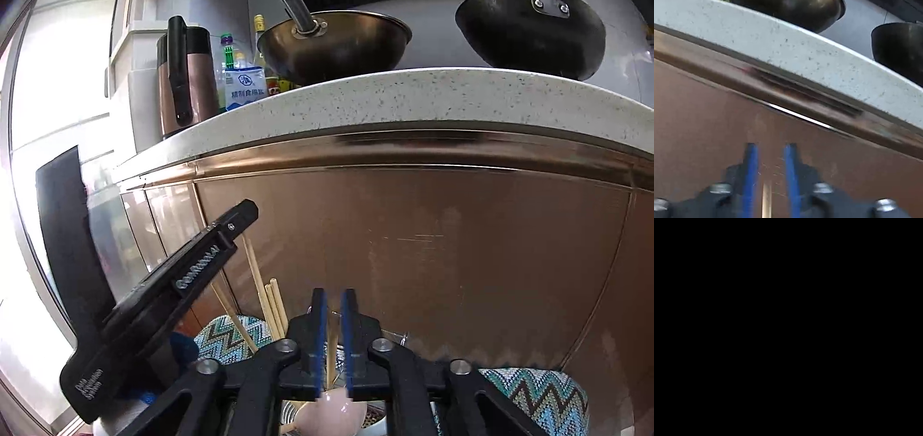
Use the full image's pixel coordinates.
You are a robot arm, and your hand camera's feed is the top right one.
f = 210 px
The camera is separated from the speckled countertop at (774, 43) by 19.3 cm.
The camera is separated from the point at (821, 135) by 22.0 cm.
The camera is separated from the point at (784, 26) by 19.1 cm.
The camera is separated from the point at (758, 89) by 20.6 cm.
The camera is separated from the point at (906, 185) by 24.6 cm.
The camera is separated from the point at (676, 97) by 20.3 cm.
